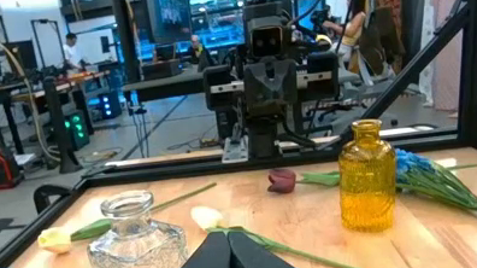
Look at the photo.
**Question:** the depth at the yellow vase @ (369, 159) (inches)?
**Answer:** The z-distance from the camera to the yellow vase @ (369, 159) is 17.6 inches.

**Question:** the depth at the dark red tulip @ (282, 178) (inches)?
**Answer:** The z-distance from the camera to the dark red tulip @ (282, 178) is 24.4 inches.

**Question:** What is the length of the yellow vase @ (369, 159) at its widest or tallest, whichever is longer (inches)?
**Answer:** End to end, the yellow vase @ (369, 159) spans about 5.2 inches.

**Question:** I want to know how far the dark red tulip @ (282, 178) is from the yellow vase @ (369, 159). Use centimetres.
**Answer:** The segment joining the dark red tulip @ (282, 178) and the yellow vase @ (369, 159) has a length of 18.4 centimetres.

